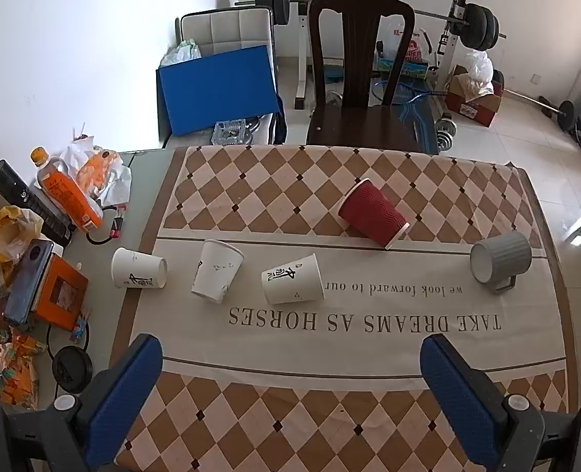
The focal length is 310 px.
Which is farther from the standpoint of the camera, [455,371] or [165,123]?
[165,123]

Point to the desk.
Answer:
(565, 347)

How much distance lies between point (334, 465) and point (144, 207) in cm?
61.9

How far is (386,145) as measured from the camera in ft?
3.87

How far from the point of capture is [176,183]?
66.6 cm

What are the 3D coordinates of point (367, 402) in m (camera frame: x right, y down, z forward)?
(0.118, 0.256, 0.425)

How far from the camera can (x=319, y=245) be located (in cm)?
57.0

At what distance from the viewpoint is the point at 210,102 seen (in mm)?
1132

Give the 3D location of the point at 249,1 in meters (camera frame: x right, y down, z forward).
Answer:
(-0.271, -1.581, 1.668)

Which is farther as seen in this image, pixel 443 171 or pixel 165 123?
pixel 165 123

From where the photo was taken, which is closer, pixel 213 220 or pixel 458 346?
pixel 458 346

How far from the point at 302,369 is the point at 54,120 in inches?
30.03

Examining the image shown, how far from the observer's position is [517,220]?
0.59 metres

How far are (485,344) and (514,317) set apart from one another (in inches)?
3.66

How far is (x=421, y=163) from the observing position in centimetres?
67.3

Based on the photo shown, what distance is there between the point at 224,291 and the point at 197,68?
0.97m

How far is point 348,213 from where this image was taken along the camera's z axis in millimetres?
545

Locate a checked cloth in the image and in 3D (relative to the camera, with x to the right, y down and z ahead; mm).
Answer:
(277, 434), at (-19, 298, 404)

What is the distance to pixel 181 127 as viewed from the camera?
44.97 inches
